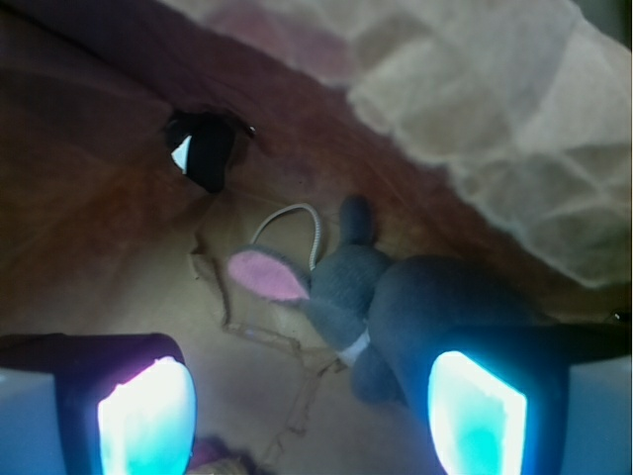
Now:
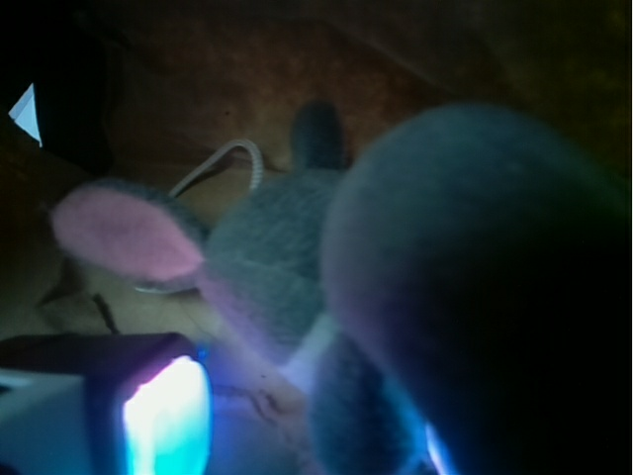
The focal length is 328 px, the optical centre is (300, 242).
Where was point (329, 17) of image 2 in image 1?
[368, 160]
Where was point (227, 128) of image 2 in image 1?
[298, 189]
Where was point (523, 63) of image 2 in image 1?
[448, 224]
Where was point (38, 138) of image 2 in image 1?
[183, 168]
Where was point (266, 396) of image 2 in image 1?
[296, 342]
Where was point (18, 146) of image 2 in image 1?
[171, 172]
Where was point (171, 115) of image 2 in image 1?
[268, 176]
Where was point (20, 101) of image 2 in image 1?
[178, 148]
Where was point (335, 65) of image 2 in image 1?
[368, 172]
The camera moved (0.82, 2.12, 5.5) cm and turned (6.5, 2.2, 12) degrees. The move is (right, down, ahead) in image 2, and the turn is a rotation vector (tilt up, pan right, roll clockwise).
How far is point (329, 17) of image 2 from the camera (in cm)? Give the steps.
In image 1: (368, 160)
Lens distortion: too large to triangulate
Depth by eye ≈ 5.5 cm
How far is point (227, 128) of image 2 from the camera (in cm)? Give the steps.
In image 1: (298, 189)
Lens distortion: small
Corrected for the turn = (298, 189) rotated by (-6.5, -2.2, -12) degrees = (279, 229)
Parallax in y = 229 - 128 = 101 px
Pixels from centre = 229 - 242 = -13 px
Depth = (focal length × move down - pixels from centre × move ahead) / parallax = (328 × 2.12 - (-13) × 5.5) / 101 = (695.36 - (-71.5)) / 101 = 766.86 / 101 = 7.6 cm
